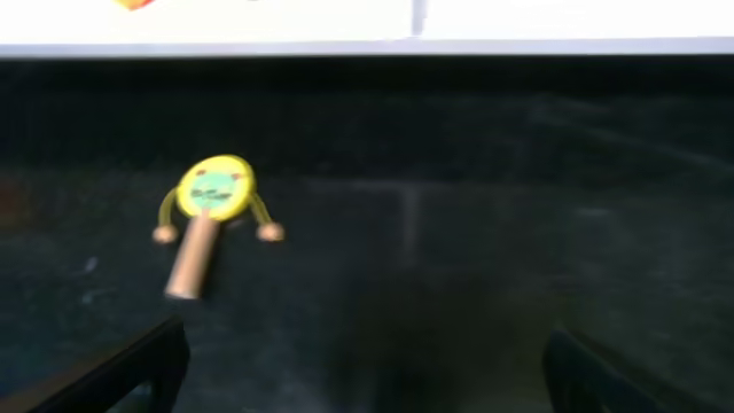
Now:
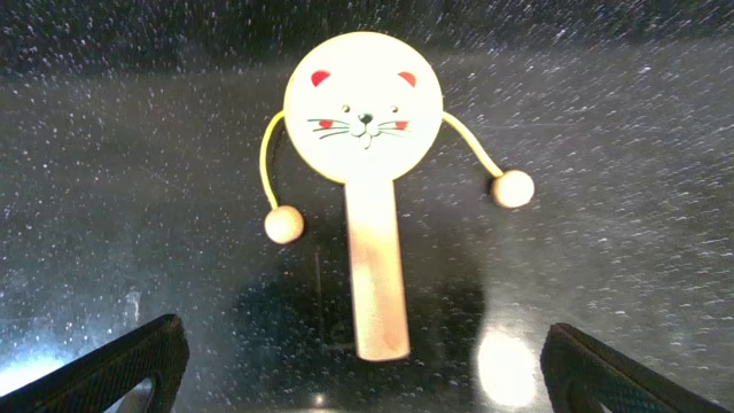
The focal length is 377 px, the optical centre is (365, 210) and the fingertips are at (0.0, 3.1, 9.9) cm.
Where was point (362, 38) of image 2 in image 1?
[228, 157]
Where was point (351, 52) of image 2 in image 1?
[219, 162]
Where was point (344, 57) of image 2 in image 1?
[215, 165]
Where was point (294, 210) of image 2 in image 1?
[175, 227]
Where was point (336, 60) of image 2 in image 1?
[211, 165]
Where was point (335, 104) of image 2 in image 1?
[201, 183]
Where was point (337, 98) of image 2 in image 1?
[205, 181]
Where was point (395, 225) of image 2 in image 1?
[208, 239]
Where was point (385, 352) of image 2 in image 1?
[179, 293]
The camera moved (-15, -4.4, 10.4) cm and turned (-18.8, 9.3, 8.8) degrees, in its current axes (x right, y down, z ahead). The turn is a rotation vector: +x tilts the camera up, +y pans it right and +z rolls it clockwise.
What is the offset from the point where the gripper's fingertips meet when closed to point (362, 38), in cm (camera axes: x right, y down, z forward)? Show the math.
Same point in image 1: (228, 157)
Lens distortion: small
Corrected for the turn = (228, 157) rotated by (18.8, -9.3, -8.8) degrees = (116, 42)
Parallax in x = 116 - 362 = -246 px
Pixels from centre = 116 - 365 = -249 px
Depth = (focal length · move right - pixels from centre · move ahead) / parallax = (377 · (-15) - (-249) · 10.4) / (-246) = (-5655 - (-2589.6)) / (-246) = -3065.4 / (-246) = 12.5 cm
Right of the camera = (x - centre x) · depth / focal length = (362 - 365) · 12.5 / 377 = -0.1 cm
Down from the camera = (y - centre y) · depth / focal length = (38 - 210) · 12.5 / 377 = -5.7 cm
From the fingertips = (right, down, depth) - fingertips = (-0.1, -5.7, 12.5) - (0.0, 3.1, 9.9) = (-0.1, -8.8, 2.6) cm
Is that point where the fingertips would close? no
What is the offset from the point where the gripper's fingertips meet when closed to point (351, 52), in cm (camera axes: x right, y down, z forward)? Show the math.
Same point in image 1: (219, 162)
Lens distortion: small
Corrected for the turn = (219, 162) rotated by (18.8, -9.3, -8.8) degrees = (106, 49)
Parallax in x = 106 - 351 = -245 px
Pixels from centre = 106 - 365 = -259 px
Depth = (focal length · move right - pixels from centre · move ahead) / parallax = (377 · (-15) - (-259) · 10.4) / (-245) = (-5655 - (-2693.6)) / (-245) = -2961.4 / (-245) = 12.1 cm
Right of the camera = (x - centre x) · depth / focal length = (351 - 365) · 12.1 / 377 = -0.4 cm
Down from the camera = (y - centre y) · depth / focal length = (52 - 210) · 12.1 / 377 = -5.1 cm
From the fingertips = (right, down, depth) - fingertips = (-0.4, -5.1, 12.1) - (0.0, 3.1, 9.9) = (-0.4, -8.2, 2.2) cm
Is that point where the fingertips would close? no
